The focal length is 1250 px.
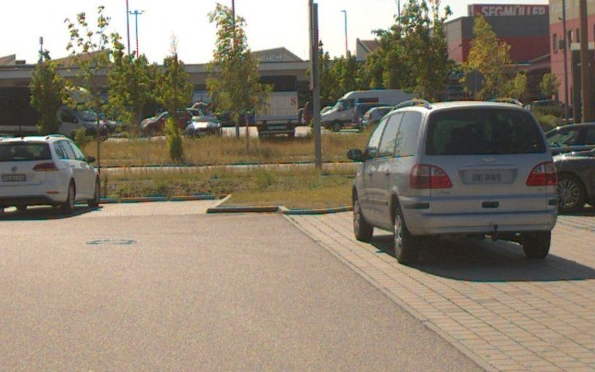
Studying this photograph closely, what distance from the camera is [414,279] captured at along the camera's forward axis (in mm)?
12683

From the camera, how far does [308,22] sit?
39103mm

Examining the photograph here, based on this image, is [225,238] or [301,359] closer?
[301,359]

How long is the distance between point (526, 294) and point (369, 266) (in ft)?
9.30

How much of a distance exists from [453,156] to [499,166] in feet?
1.66

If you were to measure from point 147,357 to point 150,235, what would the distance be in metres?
9.74

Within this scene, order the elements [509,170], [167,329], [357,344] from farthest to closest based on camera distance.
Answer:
[509,170] → [167,329] → [357,344]

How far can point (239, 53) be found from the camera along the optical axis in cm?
6140

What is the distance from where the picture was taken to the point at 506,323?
32.2 ft

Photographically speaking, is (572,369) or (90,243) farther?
(90,243)

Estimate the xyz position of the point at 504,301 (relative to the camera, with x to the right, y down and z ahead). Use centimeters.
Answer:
(181, 96, 1095)

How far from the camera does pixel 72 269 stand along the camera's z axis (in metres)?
13.5

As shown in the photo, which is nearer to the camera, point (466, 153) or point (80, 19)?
point (466, 153)

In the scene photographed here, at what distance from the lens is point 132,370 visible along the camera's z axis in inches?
309

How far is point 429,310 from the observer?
10647 millimetres

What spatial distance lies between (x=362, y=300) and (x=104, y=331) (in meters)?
2.72

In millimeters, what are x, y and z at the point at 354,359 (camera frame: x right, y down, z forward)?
(377, 1088, 8310)

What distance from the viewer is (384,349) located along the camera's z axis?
343 inches

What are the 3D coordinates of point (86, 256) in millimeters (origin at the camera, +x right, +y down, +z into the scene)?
(-2508, 797, 14893)

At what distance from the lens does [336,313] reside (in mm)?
10261

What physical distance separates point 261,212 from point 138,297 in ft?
37.7

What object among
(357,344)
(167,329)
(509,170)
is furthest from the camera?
(509,170)

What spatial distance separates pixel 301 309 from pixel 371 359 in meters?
2.15
